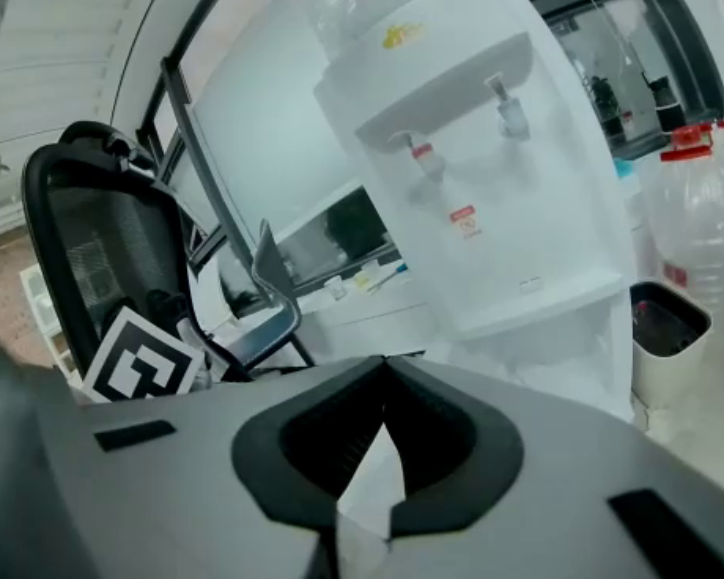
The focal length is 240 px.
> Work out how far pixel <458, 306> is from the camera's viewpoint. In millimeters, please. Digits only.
345
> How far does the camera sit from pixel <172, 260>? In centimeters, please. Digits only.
61.0
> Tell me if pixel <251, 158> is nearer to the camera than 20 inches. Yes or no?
no
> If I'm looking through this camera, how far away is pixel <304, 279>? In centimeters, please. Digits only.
158.9
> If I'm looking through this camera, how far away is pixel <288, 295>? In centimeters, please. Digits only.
83.8
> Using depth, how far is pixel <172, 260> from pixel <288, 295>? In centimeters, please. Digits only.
38.7
